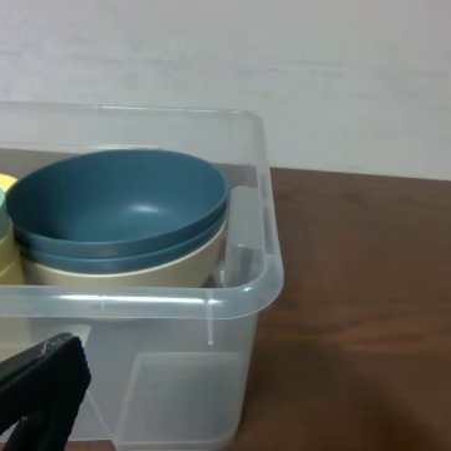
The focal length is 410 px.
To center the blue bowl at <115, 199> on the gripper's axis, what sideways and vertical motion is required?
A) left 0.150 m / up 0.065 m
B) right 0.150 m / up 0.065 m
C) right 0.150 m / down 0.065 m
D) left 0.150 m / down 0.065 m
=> D
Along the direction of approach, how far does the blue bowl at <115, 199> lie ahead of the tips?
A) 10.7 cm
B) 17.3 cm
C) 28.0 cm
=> C
